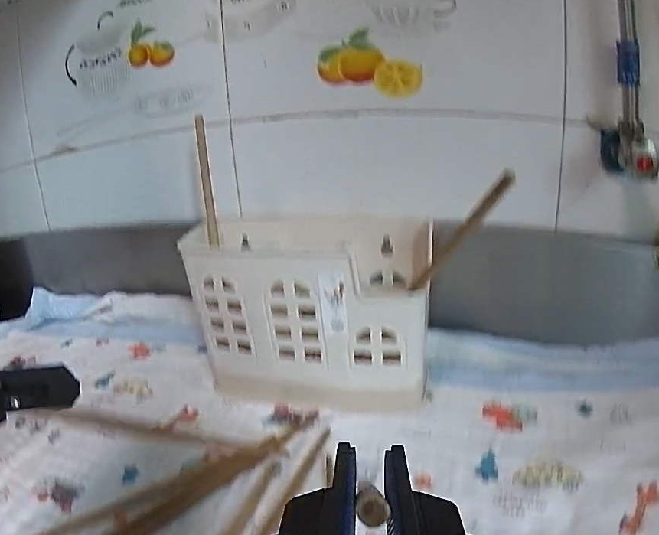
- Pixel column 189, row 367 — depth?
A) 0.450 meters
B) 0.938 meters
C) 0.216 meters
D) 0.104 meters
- A
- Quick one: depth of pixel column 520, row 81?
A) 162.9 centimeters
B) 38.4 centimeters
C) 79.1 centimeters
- B
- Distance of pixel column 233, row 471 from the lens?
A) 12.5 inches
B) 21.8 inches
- A
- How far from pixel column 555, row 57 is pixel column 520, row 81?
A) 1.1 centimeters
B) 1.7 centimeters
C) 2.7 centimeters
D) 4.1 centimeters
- D
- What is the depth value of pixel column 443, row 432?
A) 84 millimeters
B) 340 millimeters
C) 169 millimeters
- B
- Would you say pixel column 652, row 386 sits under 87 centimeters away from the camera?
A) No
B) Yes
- B
